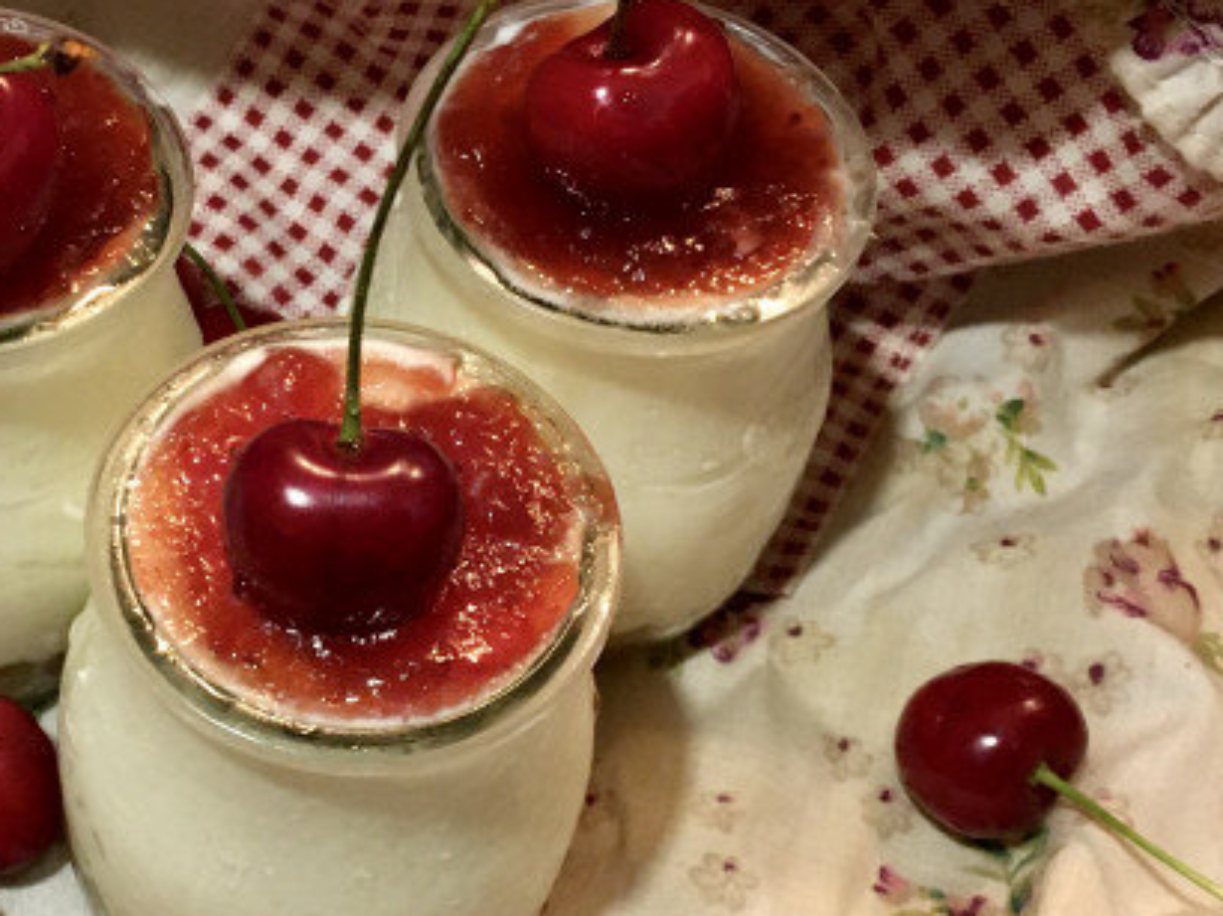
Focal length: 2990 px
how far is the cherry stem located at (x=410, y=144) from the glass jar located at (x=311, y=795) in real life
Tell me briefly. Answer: ~2.9 inches
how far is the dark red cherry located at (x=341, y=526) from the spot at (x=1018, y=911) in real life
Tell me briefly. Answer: ~5.3 inches
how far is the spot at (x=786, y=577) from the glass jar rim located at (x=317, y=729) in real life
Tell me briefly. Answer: ~5.3 inches
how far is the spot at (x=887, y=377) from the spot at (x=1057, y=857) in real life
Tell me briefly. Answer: ~3.3 inches
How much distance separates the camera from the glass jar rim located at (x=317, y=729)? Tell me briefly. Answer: Roughly 12.8 inches from the viewpoint.
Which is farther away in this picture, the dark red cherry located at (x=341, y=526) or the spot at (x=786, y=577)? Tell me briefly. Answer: the spot at (x=786, y=577)
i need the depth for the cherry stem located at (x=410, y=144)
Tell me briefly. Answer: I'd say 13.0 inches.
